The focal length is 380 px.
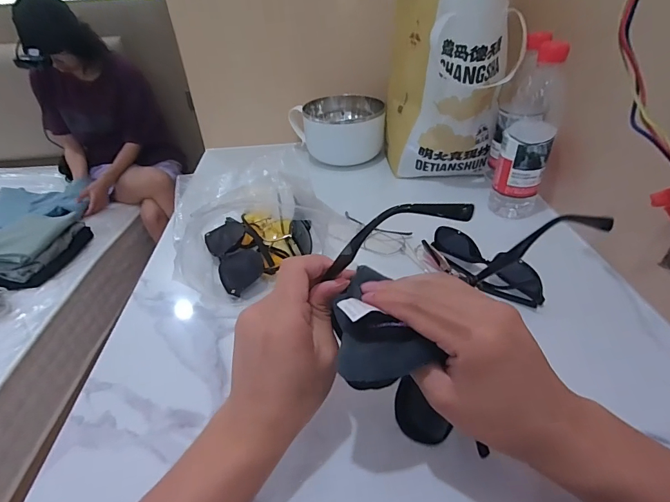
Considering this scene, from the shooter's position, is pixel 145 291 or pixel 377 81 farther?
pixel 377 81

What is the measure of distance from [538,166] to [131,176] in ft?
5.01

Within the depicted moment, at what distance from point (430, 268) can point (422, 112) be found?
283mm

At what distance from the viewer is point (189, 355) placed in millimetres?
391

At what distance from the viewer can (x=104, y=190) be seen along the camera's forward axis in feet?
4.92

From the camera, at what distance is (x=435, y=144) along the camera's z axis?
2.012 ft

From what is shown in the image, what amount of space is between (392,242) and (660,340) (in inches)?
11.77

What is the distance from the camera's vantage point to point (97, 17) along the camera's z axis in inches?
59.49

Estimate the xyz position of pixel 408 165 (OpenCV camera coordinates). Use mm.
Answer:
(128, -149, 658)

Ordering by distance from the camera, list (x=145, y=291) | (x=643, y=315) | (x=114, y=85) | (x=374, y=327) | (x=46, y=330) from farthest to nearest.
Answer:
1. (x=114, y=85)
2. (x=46, y=330)
3. (x=145, y=291)
4. (x=643, y=315)
5. (x=374, y=327)

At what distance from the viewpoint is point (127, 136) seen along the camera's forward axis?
1.58 m

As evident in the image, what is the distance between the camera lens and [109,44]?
4.958ft

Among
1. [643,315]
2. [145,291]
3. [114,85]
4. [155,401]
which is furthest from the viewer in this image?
[114,85]

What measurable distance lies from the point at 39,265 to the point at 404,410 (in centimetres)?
126.2

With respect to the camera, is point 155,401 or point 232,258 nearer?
point 155,401

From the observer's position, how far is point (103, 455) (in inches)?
12.35

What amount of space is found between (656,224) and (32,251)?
1468 mm

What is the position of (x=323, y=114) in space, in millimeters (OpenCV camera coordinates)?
(-22, -257, 716)

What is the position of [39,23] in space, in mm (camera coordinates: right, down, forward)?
(-936, -722, 1202)

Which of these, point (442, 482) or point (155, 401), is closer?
point (442, 482)

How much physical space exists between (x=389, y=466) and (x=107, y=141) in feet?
5.74

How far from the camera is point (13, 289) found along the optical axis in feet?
3.59

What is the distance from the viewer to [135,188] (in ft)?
5.04
